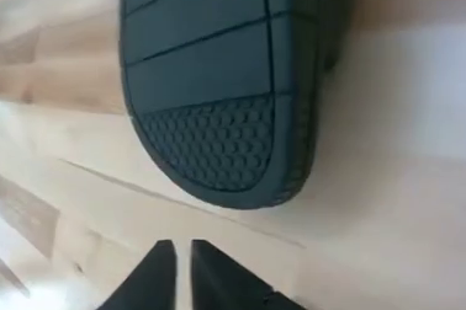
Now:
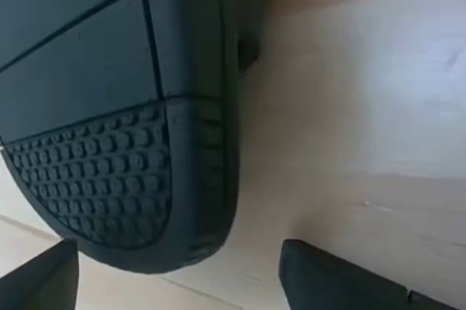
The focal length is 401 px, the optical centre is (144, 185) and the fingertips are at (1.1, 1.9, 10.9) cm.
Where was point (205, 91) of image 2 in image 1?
[303, 90]
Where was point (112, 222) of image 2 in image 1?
[222, 172]
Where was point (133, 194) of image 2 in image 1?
[242, 154]
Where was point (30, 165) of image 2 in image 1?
[158, 130]
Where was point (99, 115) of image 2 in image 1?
[224, 99]
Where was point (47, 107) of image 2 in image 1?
[180, 91]
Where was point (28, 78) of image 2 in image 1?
[167, 69]
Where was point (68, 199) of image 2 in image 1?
[188, 156]
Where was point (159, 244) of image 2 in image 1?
[256, 188]
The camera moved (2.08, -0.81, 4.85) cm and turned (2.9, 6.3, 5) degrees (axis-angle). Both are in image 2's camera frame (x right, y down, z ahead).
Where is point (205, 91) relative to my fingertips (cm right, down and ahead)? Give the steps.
Match in image 1: (303, 90)
Lens distortion: small
Corrected for the turn = (303, 90) rotated by (-2.9, -6.3, -5) degrees = (245, 103)
Parallax in x = 245 - 205 = 40 px
Pixels from centre = 245 - 144 = 101 px
Depth = (focal length × move right - pixels from centre × move ahead) / parallax = (401 × 2.08 - 101 × 4.85) / 40 = (834.08 - 489.85) / 40 = 344.23 / 40 = 8.6 cm
Right of the camera = (x - centre x) × depth / focal length = (205 - 144) × 8.6 / 401 = 1.3 cm
Down from the camera = (y - centre y) × depth / focal length = (91 - 185) × 8.6 / 401 = -2.0 cm
Offset = (right, down, depth) - fingertips = (1.3, -2.0, 8.6) - (1.1, 1.9, 10.9) = (0.2, -3.9, -2.3) cm
Between the fingers? no
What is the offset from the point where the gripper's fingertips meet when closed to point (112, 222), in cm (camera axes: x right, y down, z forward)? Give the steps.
Match in image 1: (222, 172)
Lens distortion: small
Corrected for the turn = (222, 172) rotated by (-2.9, -6.3, -5) degrees = (177, 188)
Parallax in x = 177 - 112 = 65 px
Pixels from centre = 177 - 144 = 33 px
Depth = (focal length × move right - pixels from centre × move ahead) / parallax = (401 × 2.08 - 33 × 4.85) / 65 = (834.08 - 160.05) / 65 = 674.03 / 65 = 10.4 cm
Right of the camera = (x - centre x) × depth / focal length = (112 - 144) × 10.4 / 401 = -0.8 cm
Down from the camera = (y - centre y) × depth / focal length = (222 - 185) × 10.4 / 401 = 1.0 cm
Offset = (right, down, depth) - fingertips = (-0.8, 1.0, 10.4) - (1.1, 1.9, 10.9) = (-1.9, -0.9, -0.5) cm
Between the fingers? maybe
